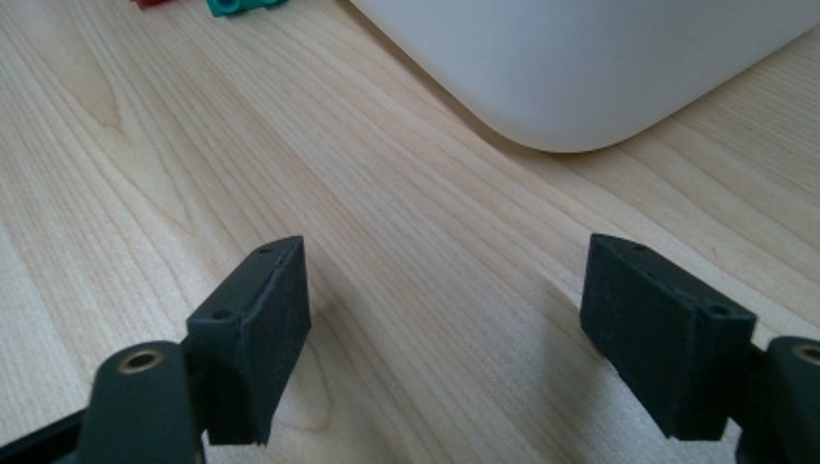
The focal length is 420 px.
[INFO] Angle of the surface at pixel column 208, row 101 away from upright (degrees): 90
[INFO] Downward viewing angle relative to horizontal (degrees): 60
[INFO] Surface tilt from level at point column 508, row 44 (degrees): 84
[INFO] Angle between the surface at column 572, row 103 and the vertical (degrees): 12
